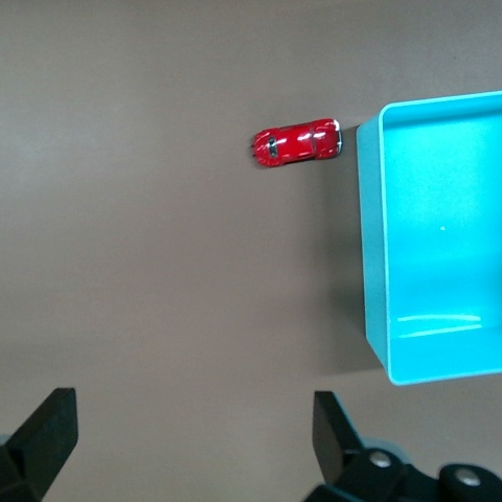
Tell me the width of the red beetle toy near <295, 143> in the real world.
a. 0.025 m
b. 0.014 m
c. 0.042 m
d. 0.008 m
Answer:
c
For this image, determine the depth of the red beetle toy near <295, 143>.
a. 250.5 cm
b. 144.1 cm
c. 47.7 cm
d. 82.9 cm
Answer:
c
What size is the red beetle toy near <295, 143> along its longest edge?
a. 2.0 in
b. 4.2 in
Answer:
b
